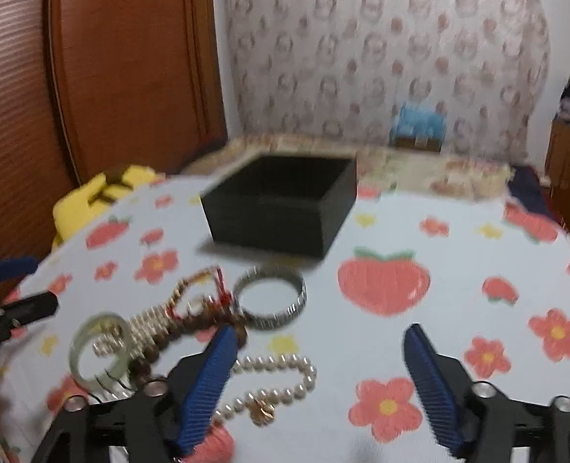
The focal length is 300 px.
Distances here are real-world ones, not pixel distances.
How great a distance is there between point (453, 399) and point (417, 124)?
206.9cm

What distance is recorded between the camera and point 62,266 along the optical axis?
1.104 feet

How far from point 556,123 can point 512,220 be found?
1.972 m

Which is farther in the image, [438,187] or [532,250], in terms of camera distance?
[438,187]

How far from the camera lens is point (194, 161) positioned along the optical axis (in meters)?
1.267

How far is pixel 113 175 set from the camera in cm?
73.4

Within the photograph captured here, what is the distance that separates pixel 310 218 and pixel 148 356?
0.561 feet

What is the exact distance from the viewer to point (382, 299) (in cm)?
22.2

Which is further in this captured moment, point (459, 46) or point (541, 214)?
point (459, 46)

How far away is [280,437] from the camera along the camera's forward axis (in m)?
0.143

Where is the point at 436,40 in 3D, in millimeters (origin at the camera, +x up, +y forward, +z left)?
(1293, 1493, -938)

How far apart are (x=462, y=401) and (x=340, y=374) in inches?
4.83

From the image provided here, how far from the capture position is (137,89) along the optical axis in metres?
0.979

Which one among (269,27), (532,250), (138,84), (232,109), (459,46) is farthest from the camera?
(232,109)

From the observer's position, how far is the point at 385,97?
185.9 cm

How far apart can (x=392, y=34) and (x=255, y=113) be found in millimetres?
1217

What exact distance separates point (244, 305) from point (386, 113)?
2.045 metres

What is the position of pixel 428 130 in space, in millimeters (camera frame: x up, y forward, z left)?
(690, 1742, -926)

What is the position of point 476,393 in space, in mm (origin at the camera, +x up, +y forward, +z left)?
(-43, 59, -50)

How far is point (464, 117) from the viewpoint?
1665 mm

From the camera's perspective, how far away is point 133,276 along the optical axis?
11.55 inches

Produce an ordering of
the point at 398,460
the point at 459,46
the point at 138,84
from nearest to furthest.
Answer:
the point at 398,460
the point at 138,84
the point at 459,46

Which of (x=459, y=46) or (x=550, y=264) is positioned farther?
(x=459, y=46)
